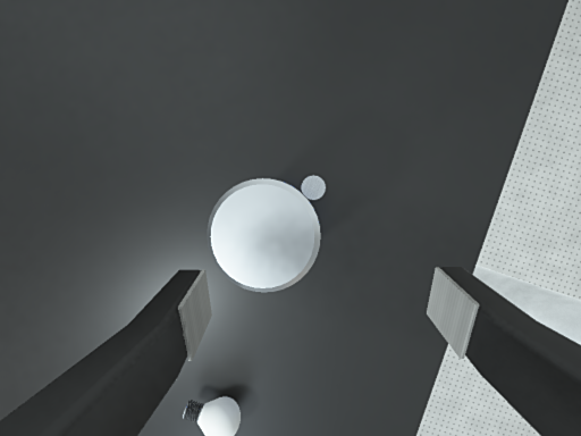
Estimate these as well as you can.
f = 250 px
The distance from the bulb seen at column 215, row 416 to the point at column 15, row 126 is 37.6 centimetres.
The camera is separated from the bulb seen at column 215, row 416 by 24.8 centimetres.
The camera is separated from the can seen at column 263, row 235 by 15.7 centimetres.
